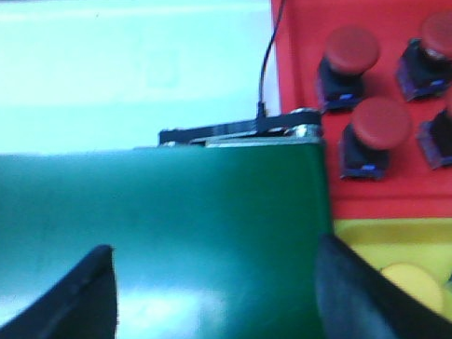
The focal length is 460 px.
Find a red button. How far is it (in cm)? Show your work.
Pixel: (382, 123)
Opposite edges: (352, 123), (411, 123)
Size in the image = 411 - 352 = 59 px
Physical size ≈ 3.6 cm
Distance from the camera = focal length * physical size / size in the image = 460 * 3.6 / 59 = 28.1 cm
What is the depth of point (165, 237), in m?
0.285
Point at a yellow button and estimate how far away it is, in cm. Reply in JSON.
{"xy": [409, 277], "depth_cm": 25.9}
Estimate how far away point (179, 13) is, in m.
0.437
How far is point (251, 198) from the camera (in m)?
0.290
